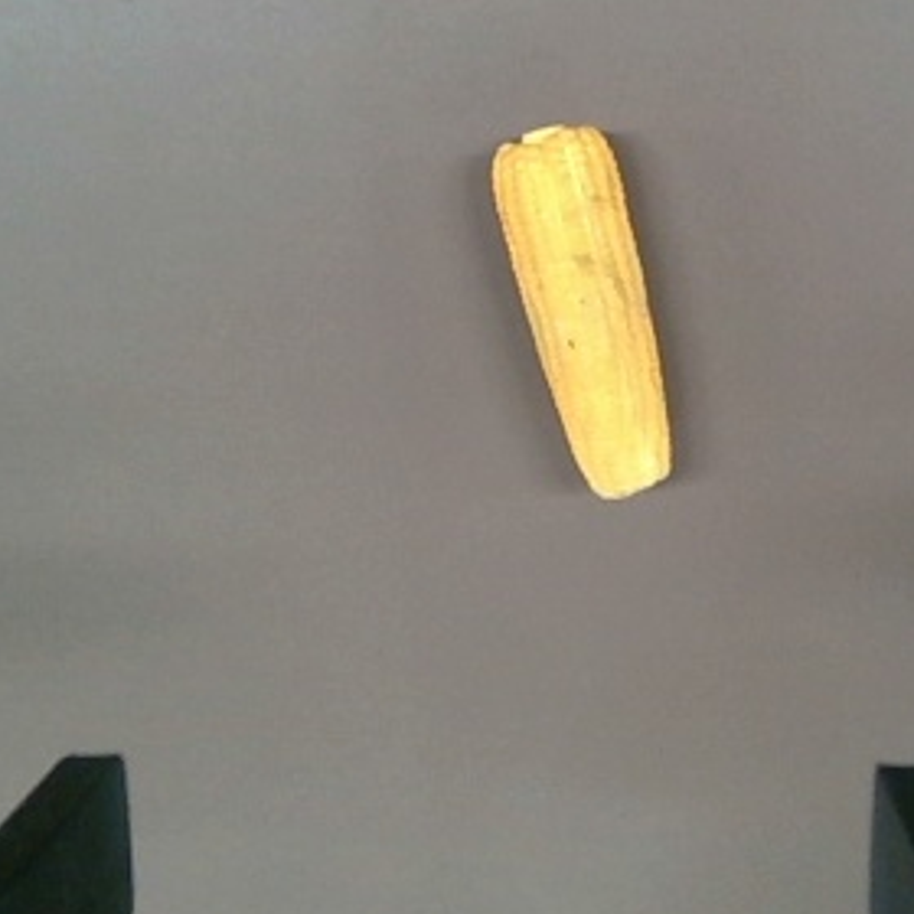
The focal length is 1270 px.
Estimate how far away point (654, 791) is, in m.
0.600
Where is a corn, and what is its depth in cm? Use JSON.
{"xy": [556, 181], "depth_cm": 49.8}
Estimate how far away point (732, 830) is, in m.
0.604
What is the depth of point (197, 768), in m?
0.601
